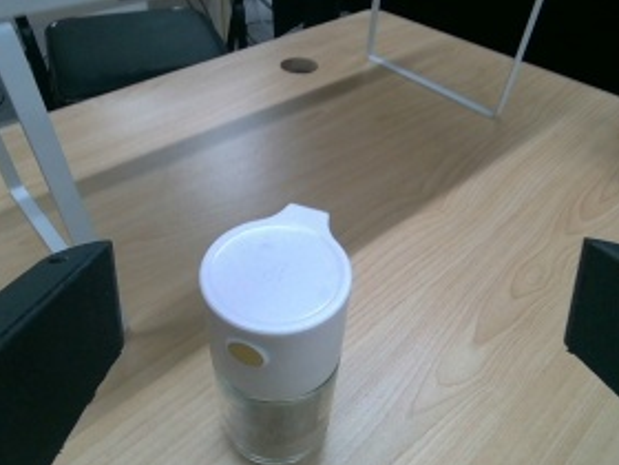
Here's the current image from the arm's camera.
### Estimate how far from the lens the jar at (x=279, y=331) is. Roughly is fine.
198 millimetres

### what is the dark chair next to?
the dark chair is next to the wooden table.

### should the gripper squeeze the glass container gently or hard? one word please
gently

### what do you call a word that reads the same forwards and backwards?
it's called a palindrome.

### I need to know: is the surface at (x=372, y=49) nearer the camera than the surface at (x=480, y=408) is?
no

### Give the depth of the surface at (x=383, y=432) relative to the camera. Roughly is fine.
312 millimetres

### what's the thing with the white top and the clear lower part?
it's a clear glass container with a white lid.

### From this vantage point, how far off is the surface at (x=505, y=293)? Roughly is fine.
410 millimetres

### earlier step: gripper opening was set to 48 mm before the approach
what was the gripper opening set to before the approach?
it was set to 48 mm.

